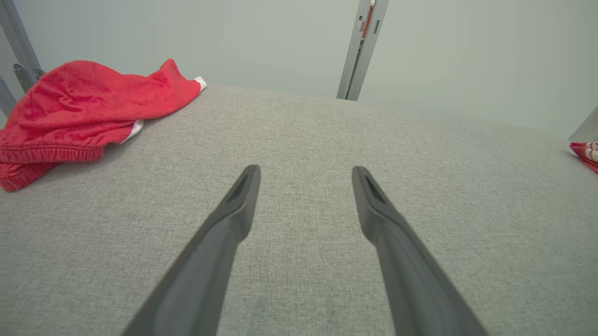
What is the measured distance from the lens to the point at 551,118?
0.849 metres

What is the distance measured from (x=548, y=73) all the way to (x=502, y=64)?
19.6 cm

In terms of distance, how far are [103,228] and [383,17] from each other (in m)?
0.766

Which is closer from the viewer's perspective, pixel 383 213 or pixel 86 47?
pixel 383 213

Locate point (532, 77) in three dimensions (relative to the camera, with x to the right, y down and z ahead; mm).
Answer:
(810, -287, 748)

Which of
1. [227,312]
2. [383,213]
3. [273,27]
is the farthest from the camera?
[273,27]

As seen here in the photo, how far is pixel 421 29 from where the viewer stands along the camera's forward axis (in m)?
0.657

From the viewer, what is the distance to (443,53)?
699 mm

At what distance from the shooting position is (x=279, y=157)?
0.266 metres

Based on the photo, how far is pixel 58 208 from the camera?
0.599ft

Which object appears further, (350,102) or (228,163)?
(350,102)

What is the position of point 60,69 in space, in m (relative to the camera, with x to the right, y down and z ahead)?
(-0.259, -0.098, 0.231)

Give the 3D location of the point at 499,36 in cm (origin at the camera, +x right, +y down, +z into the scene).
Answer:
(61.8, -38.1, 67.0)

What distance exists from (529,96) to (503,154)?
0.705 meters

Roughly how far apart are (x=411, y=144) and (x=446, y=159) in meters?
0.050

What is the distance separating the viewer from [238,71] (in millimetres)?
718

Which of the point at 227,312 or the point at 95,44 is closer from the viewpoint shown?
the point at 227,312

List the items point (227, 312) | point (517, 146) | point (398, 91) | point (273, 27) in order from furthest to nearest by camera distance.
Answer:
1. point (398, 91)
2. point (273, 27)
3. point (517, 146)
4. point (227, 312)

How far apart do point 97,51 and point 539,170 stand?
111.3 cm

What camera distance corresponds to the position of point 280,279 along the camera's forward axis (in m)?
0.168

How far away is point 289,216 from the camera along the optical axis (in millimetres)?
207

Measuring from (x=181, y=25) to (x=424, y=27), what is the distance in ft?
2.325

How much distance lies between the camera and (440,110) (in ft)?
2.673
